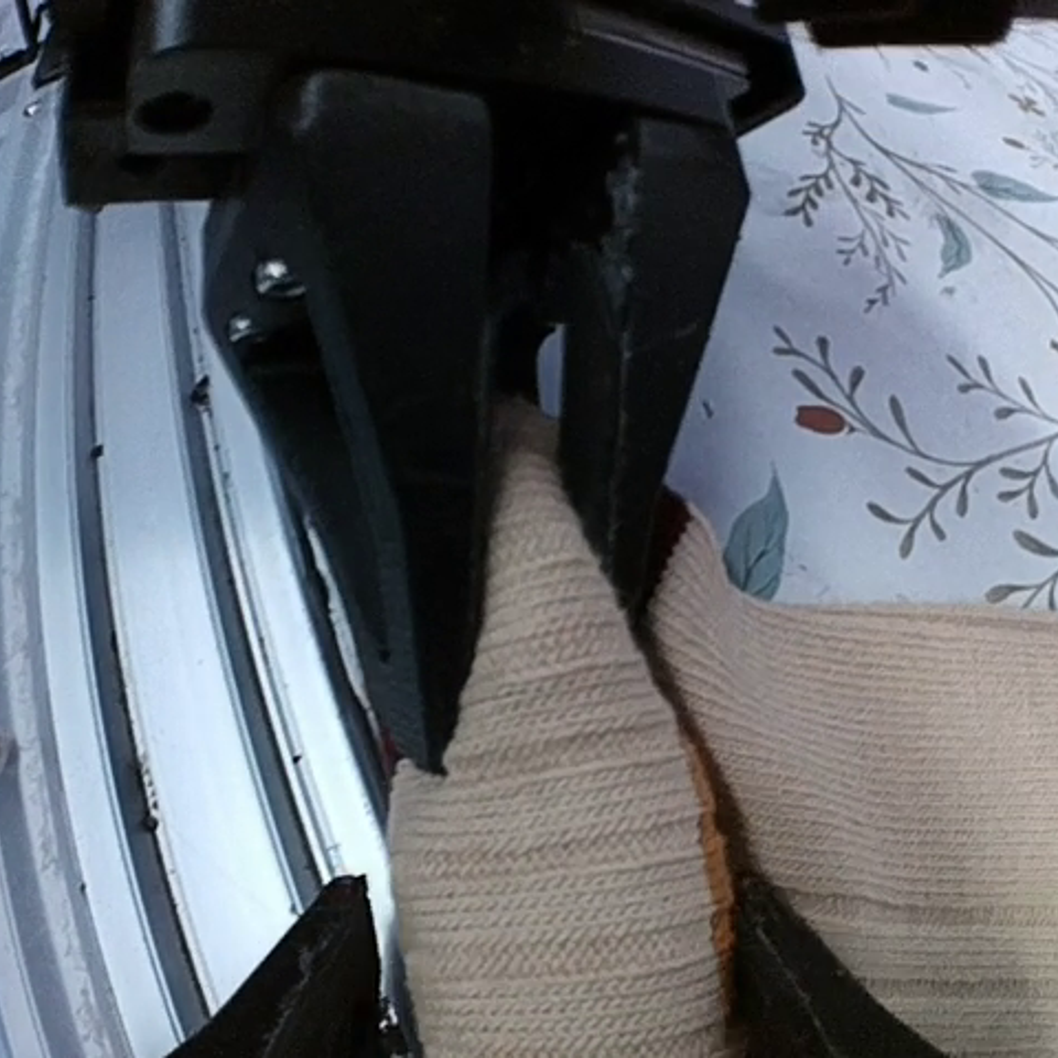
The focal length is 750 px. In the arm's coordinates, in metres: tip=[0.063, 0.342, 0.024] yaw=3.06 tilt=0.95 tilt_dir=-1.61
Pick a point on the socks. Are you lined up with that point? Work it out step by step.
Socks: pixel (929, 728)
Going straight down, the gripper lands at: (544, 908)
Gap right in the picture: about 0.061 m
Gap up in the picture: about 0.021 m
Picture right, in the arm's axes = (cos(yaw), sin(yaw)) = (cos(3.06), sin(3.06)) = (-0.997, 0.082)
Picture up, in the arm's axes = (-sin(yaw), cos(yaw)) = (-0.082, -0.997)
Move = gap right * picture right + gap up * picture up = 0.061 * (-0.997, 0.082) + 0.021 * (-0.082, -0.997) = (-0.063, -0.016) m
New position = tip + move = (0.063, 0.342) + (-0.063, -0.016) = (0.000, 0.326) m
Length of the move = sqrt((-0.063)^2 + (-0.016)^2) = 0.065 m
Lined up (within 0.02 m)? 0.065 >= 0.02, so no
